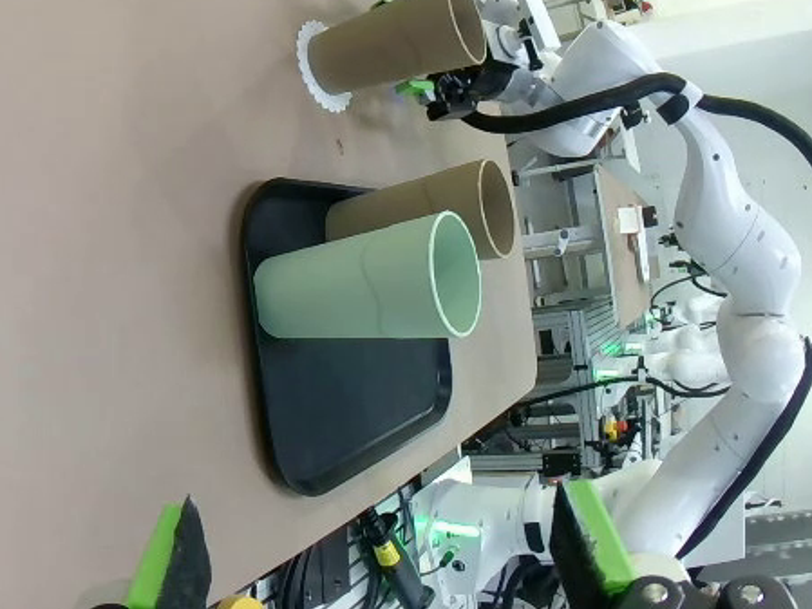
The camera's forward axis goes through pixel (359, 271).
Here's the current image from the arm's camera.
1. Find the mint green cup in the camera frame (x right, y down, z forward) and report its coordinates in cm.
(2.9, 1.0, 42.0)
